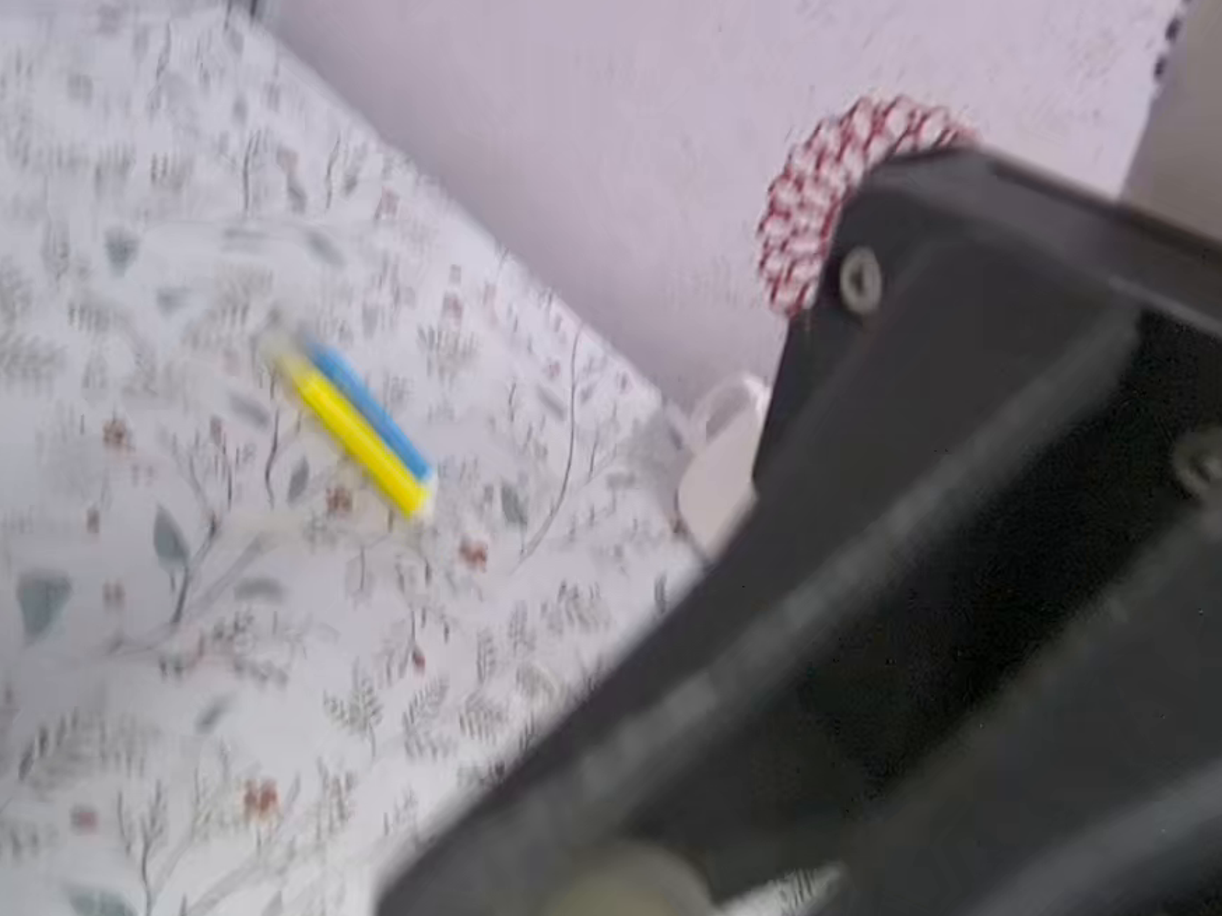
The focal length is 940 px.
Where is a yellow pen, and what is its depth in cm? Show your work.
Pixel: (292, 365)
Opposite edges: (271, 349), (425, 509)
Size in the image = √((425 − 271)² + (509 − 349)²) = 222 px
Actual size ≈ 12.0 cm
Depth = focal length × actual size / size in the image = 940 × 12.0 / 222 = 50.8 cm
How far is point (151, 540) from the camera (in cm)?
39.9
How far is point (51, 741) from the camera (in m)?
0.332
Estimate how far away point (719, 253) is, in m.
0.721
